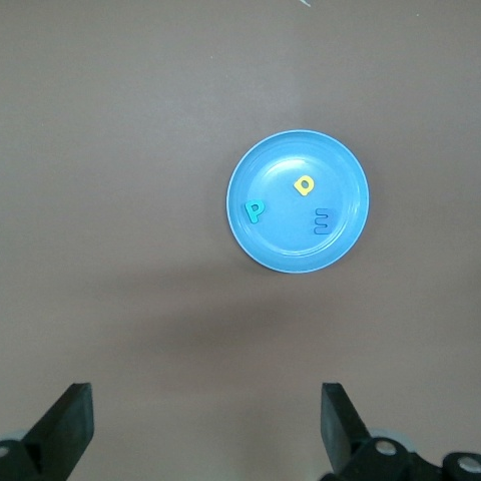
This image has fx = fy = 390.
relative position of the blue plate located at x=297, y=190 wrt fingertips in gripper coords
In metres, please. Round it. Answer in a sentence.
The fingertips need to go 0.10 m to the right, 0.10 m up and 0.40 m forward.
